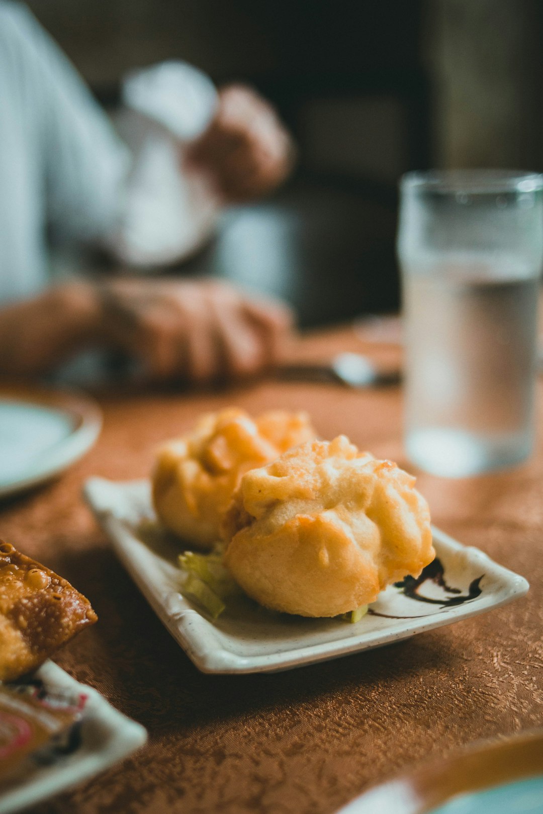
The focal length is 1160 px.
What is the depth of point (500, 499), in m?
0.54
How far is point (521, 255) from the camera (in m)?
0.56
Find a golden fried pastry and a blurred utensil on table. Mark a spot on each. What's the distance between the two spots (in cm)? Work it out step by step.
Golden fried pastry: pixel (325, 530), depth ≈ 40.6 cm
Blurred utensil on table: pixel (340, 371), depth ≈ 74.4 cm
Offset in the image plane ≈ 7.1 cm
Depth offset = 74.4 - 40.6 = 33.8 cm
Straight-line distance = √(offset in the image plane² + depth offset²) = √(7.1² + 33.8²) = 34.5 cm
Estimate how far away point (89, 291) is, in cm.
78.0
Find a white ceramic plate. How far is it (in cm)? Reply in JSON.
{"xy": [293, 634], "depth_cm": 41.1}
